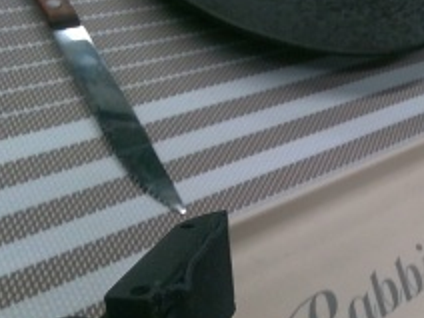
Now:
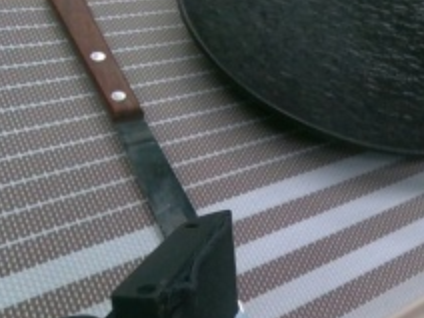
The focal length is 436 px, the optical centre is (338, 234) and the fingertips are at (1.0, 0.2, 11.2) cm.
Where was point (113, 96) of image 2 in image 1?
[49, 4]
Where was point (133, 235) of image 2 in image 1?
[69, 125]
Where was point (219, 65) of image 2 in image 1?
out of view
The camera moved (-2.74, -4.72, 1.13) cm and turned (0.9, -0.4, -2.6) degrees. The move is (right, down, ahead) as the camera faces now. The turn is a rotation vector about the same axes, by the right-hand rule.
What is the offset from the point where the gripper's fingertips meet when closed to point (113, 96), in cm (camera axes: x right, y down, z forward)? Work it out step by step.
Match in image 1: (49, 4)
Lens distortion: small
Without the rotation = (49, 4) rotated by (-0.9, 0.4, 2.6) degrees = (66, 1)
Parallax in y = 1 - 96 = -95 px
Pixels from centre = 1 - 234 = -233 px
Depth = (focal length · move down - pixels from centre · move ahead) / parallax = (436 · (-4.72) - (-233) · 1.13) / (-95) = (-2057.92 - (-263.29)) / (-95) = -1794.63 / (-95) = 18.9 cm
Right of the camera = (x - centre x) · depth / focal length = (113 - 338) · 18.9 / 436 = -9.8 cm
Down from the camera = (y - centre y) · depth / focal length = (96 - 234) · 18.9 / 436 = -6.0 cm
Offset = (right, down, depth) - fingertips = (-9.8, -6.0, 18.9) - (1.0, 0.2, 11.2) = (-10.8, -6.2, 7.7) cm
If I closed now, would that point be between the fingertips? no
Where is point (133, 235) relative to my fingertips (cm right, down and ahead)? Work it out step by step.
Match in image 1: (69, 125)
Lens distortion: small
Without the rotation = (69, 125) rotated by (-0.9, 0.4, 2.6) degrees = (79, 121)
Parallax in y = 121 - 235 = -114 px
Pixels from centre = 121 - 234 = -113 px
Depth = (focal length · move down - pixels from centre · move ahead) / parallax = (436 · (-4.72) - (-113) · 1.13) / (-114) = (-2057.92 - (-127.69)) / (-114) = -1930.23 / (-114) = 16.9 cm
Right of the camera = (x - centre x) · depth / focal length = (133 - 338) · 16.9 / 436 = -7.9 cm
Down from the camera = (y - centre y) · depth / focal length = (235 - 234) · 16.9 / 436 = 0.0 cm
Offset = (right, down, depth) - fingertips = (-7.9, 0.0, 16.9) - (1.0, 0.2, 11.2) = (-8.9, -0.2, 5.7) cm
If I closed now, would that point be between the fingertips? no
